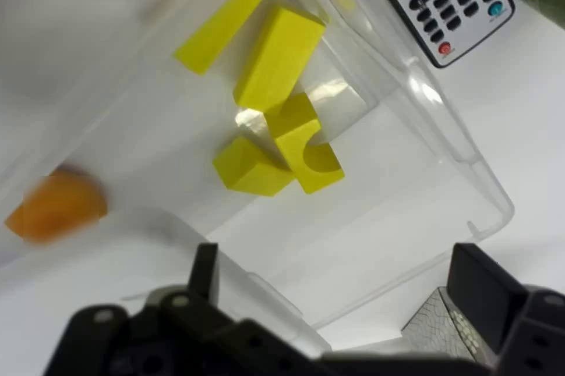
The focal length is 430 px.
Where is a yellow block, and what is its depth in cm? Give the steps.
Location: (292, 32)
Opposite edges: (253, 50), (301, 73)
Size in the image = √((301 - 253)² + (73 - 50)²) = 53 px
Physical size ≈ 3.1 cm
Depth = focal length × physical size / size in the image = 430 × 3.1 / 53 = 25.2 cm
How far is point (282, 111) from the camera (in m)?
0.271
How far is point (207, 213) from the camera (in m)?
0.356
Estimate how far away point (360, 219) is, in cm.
39.4
